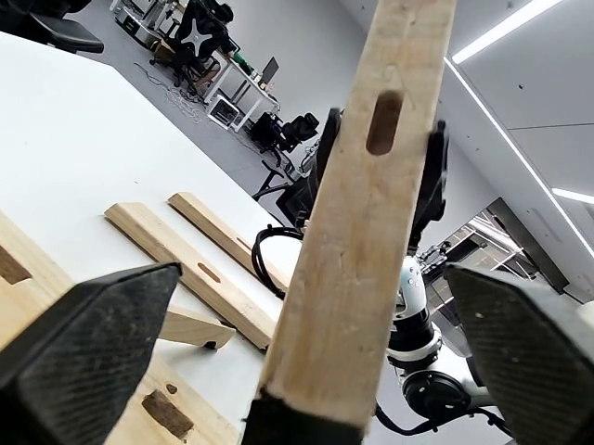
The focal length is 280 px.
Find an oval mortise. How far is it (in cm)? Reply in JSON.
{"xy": [205, 269], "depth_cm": 31.6}
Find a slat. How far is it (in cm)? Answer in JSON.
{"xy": [133, 218], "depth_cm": 28.9}
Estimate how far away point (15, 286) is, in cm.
16.6
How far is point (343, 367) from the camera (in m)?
0.086
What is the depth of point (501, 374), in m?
0.064
